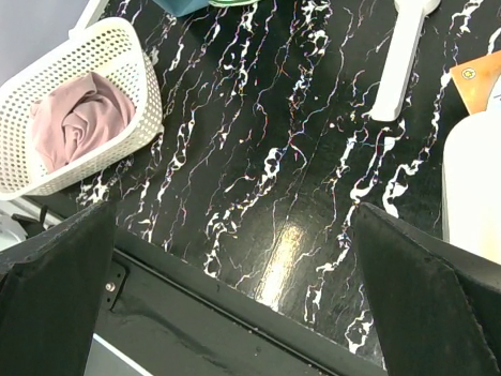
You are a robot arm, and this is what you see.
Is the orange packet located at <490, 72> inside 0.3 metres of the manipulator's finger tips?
no
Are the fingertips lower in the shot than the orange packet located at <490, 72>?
yes
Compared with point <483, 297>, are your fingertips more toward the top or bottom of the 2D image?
top
